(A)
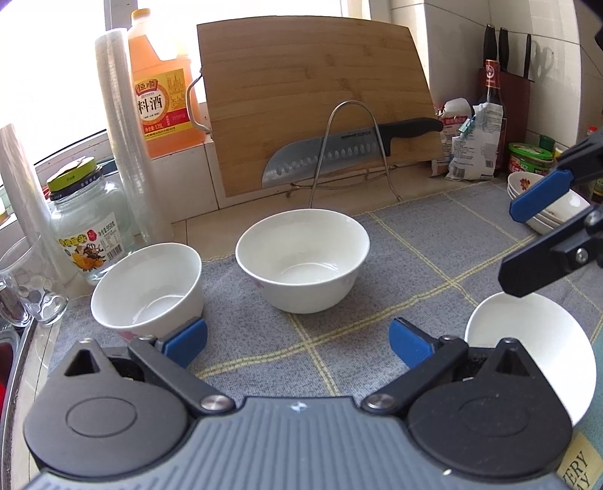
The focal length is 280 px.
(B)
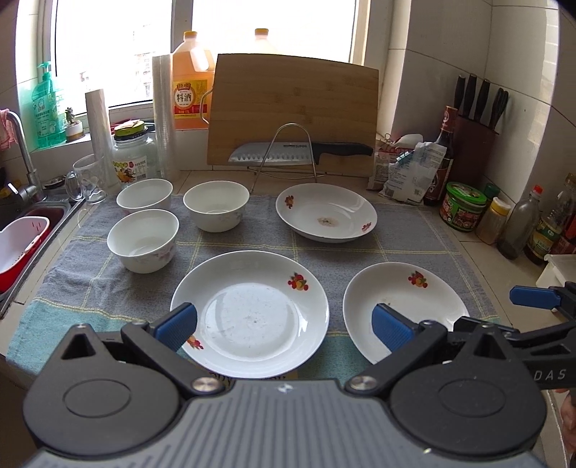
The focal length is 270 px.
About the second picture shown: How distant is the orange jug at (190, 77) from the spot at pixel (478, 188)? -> 0.768 metres
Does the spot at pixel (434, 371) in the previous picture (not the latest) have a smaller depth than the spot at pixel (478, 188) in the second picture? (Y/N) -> Y
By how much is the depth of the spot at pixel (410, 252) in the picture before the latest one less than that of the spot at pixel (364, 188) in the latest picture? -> 0.323 metres
